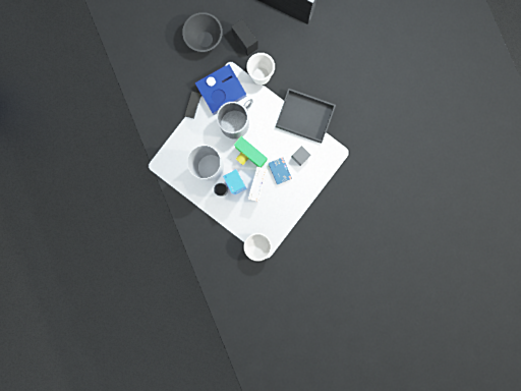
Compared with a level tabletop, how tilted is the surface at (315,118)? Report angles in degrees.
~0°
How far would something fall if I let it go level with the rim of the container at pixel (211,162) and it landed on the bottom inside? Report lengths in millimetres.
~134 mm
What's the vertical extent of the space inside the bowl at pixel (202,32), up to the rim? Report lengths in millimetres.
~48 mm
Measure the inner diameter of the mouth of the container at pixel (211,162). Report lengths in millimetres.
~82 mm
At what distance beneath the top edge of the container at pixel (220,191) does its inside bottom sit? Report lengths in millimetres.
~52 mm
